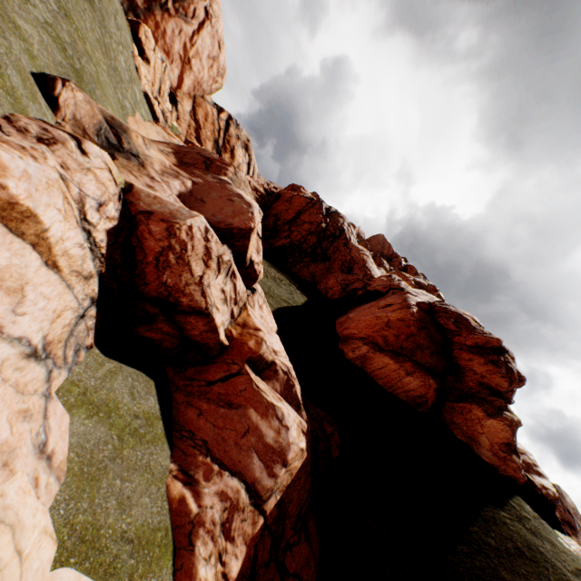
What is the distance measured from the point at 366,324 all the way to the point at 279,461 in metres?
14.8

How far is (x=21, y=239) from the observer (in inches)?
241

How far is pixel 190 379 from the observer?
1127cm

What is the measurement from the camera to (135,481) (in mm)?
7730

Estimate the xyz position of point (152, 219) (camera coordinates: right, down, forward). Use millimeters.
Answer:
(-4781, -2461, 10031)

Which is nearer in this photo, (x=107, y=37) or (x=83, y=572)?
(x=83, y=572)

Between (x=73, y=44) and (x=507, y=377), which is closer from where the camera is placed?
(x=73, y=44)

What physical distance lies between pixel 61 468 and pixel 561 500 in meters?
25.1

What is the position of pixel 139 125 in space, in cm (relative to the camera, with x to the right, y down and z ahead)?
(-1088, -1186, 2091)

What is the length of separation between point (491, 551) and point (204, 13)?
64.3m

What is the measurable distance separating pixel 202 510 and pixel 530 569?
14085 mm

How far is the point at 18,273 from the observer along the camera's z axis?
6117 mm

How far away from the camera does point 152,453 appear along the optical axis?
8.66 meters

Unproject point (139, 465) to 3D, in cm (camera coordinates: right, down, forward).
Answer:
(-421, 486, 809)

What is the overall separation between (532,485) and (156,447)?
21260mm

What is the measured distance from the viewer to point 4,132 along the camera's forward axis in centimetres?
716

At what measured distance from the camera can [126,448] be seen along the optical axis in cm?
802

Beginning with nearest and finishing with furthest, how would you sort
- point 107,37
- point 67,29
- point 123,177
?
point 123,177
point 67,29
point 107,37

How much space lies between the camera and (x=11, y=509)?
4867 millimetres

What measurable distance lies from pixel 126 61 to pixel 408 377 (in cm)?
3076

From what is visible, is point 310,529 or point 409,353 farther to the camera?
point 409,353

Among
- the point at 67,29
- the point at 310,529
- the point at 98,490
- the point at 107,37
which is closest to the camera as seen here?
the point at 98,490

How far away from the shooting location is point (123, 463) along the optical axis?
7730 millimetres
